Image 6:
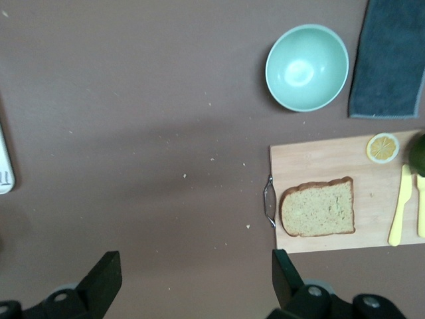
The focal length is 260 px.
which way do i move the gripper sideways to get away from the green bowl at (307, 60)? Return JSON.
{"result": "left"}
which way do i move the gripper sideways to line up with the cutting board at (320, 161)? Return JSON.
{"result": "right"}
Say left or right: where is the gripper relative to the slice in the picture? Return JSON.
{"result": "left"}
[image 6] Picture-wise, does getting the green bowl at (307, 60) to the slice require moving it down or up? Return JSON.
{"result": "down"}
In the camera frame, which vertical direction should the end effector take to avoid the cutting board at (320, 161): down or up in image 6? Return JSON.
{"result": "down"}
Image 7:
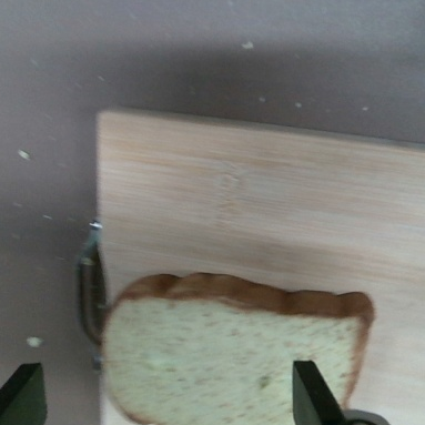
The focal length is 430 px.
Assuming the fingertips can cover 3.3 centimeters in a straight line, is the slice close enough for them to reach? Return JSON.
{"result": false}
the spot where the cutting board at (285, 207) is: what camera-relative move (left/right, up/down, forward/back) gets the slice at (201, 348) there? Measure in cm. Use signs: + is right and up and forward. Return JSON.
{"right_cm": 4.2, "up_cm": 7.8, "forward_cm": -2.4}
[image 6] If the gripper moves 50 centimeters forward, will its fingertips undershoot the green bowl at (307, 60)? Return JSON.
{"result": false}
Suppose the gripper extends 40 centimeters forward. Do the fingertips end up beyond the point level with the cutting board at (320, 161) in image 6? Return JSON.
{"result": true}
